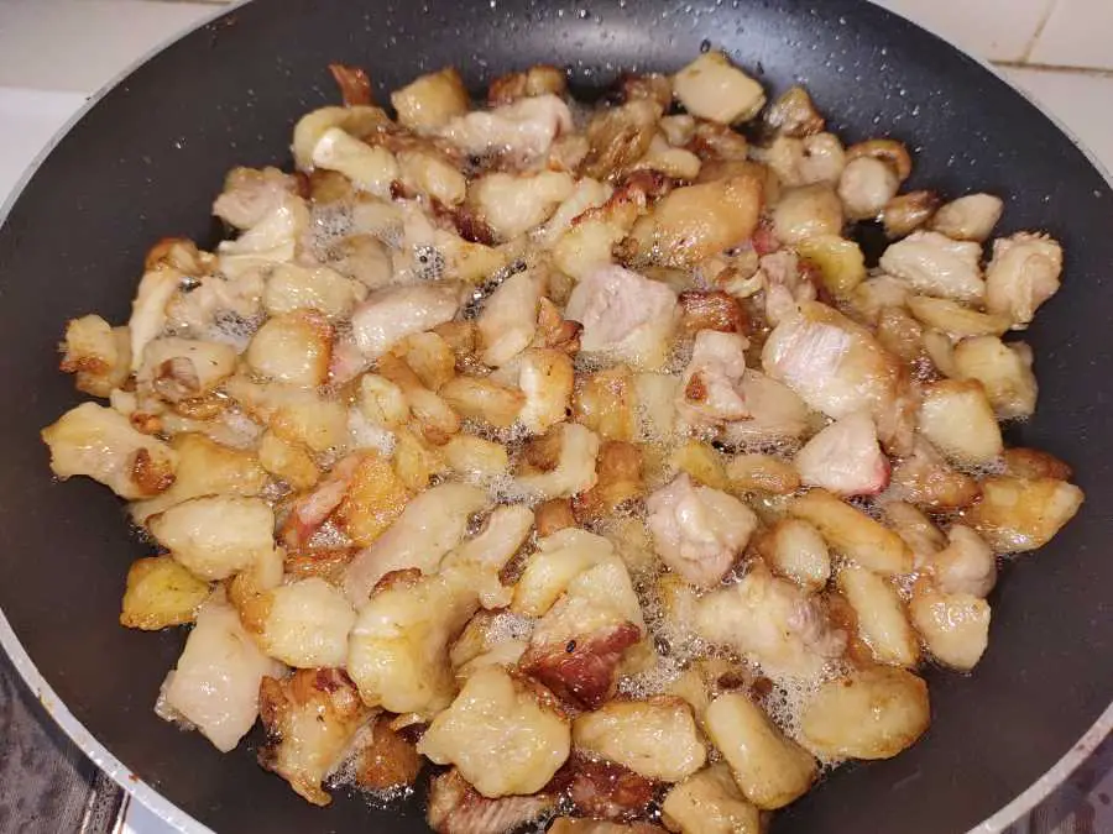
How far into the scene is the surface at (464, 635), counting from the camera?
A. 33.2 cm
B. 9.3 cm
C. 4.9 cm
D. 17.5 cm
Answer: A.
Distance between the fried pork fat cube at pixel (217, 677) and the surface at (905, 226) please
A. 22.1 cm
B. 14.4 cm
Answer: A.
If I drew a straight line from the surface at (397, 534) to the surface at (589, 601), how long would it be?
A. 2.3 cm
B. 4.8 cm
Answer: B.
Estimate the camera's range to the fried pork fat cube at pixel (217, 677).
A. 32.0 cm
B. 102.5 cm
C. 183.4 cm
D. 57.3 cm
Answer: A.
